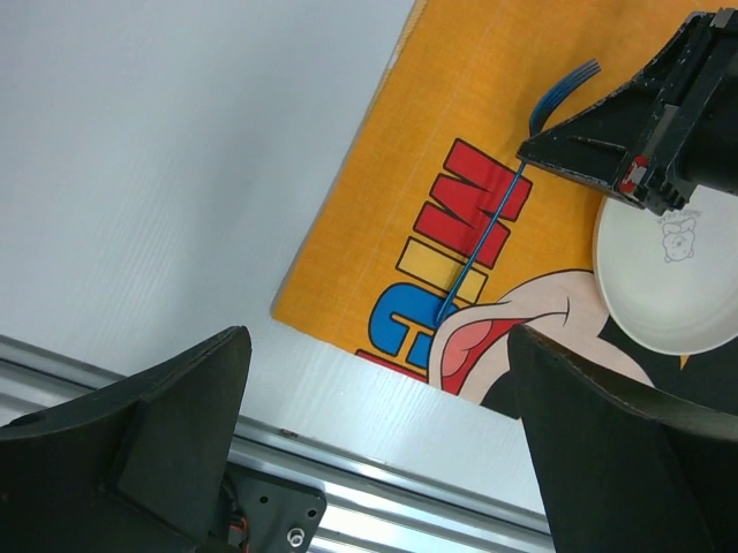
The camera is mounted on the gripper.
> Which of the dinner table at pixel (173, 138) and the point at (600, 260) is at the front, depth-wise?
dinner table at pixel (173, 138)
> How far is the point at (693, 345) beyond the point at (201, 350) as seen from the camera? [inches]
10.7
> From the camera's point of view, which is nearer: the point at (688, 274) or the point at (400, 146)?
point at (400, 146)
> Guess how far the point at (130, 243) is from the lens. [inches]
11.9
> Please compute the straight-line distance between the point at (579, 82) and the dinner table at pixel (173, 138). [inches]
11.7
> The point at (600, 260) to the point at (201, 350), how far? [inches]
13.0
> Please determine how far apart the point at (130, 243) and the point at (688, 274) are. [inches]
17.8
> How far back from the lens is the point at (579, 82)? [inches]
13.4
